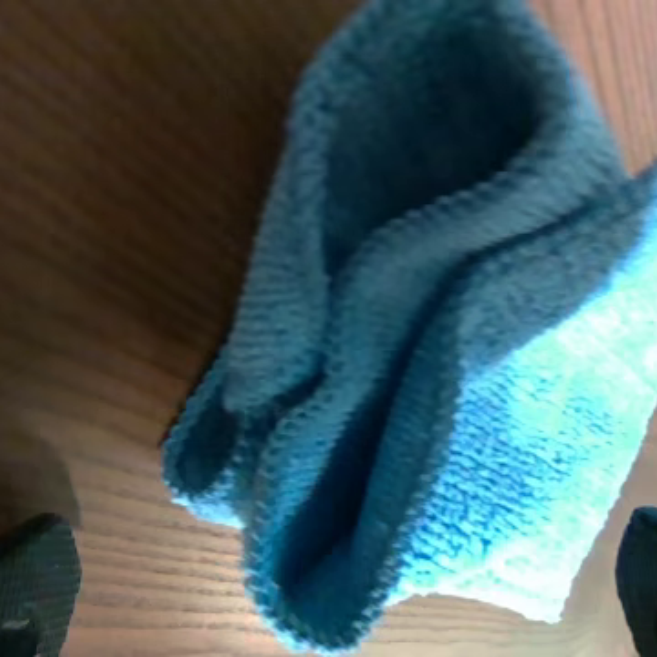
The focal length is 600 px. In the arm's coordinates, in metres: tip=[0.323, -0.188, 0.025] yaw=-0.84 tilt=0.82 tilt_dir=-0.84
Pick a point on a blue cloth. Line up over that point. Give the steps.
Blue cloth: at (407, 435)
Spot straight below the gripper: (313, 526)
Error right in the picture ≈ 0.016 m
Error up in the picture ≈ 0.014 m
Picture right, in the arm's axes = (cos(yaw), sin(yaw)) = (cos(-0.84), sin(-0.84)) = (0.667, -0.745)
Picture up, in the arm's axes = (-sin(yaw), cos(yaw)) = (0.745, 0.667)
Move = error right · picture right + error up · picture up = 0.016 · (0.667, -0.745) + 0.014 · (0.745, 0.667) = (0.021, -0.003) m
New position = tip + move = (0.323, -0.188) + (0.021, -0.003) = (0.344, -0.191) m
Distance to move = √(0.021² + (-0.003)²) = 0.021 m
Lined up already (within 0.02 m)? 0.021 ≥ 0.02, so no
